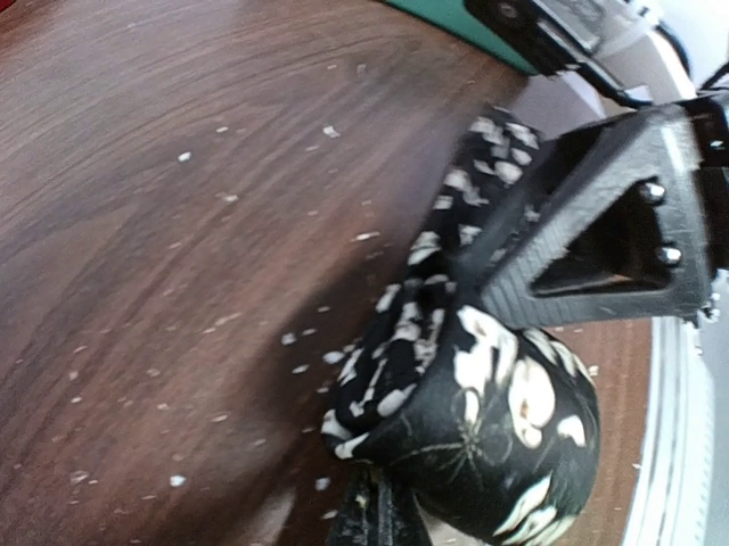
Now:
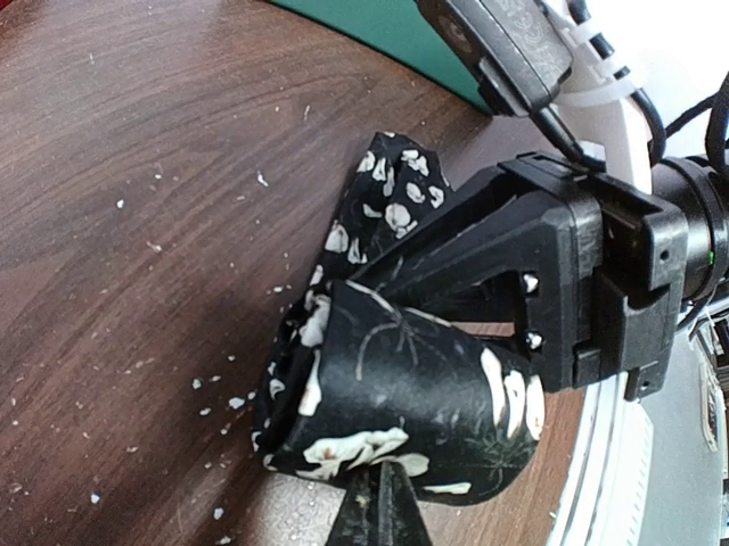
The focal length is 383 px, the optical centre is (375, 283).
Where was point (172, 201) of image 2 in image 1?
[241, 153]
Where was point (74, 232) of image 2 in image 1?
[135, 187]
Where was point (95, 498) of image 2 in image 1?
[177, 480]
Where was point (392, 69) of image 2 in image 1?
[431, 33]
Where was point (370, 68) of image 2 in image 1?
[411, 31]
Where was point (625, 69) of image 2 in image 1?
moved
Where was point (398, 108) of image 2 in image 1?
[444, 68]
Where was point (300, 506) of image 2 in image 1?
hidden
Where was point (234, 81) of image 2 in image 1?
[283, 42]
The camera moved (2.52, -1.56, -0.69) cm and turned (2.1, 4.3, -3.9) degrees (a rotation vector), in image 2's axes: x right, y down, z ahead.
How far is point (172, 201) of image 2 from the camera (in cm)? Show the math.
Same point in image 1: (241, 153)
Lens distortion: too large to triangulate
Estimated depth ~ 14.1 cm
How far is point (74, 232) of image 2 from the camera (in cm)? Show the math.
Same point in image 1: (135, 187)
Lens distortion: too large to triangulate
Estimated depth ~ 11.3 cm
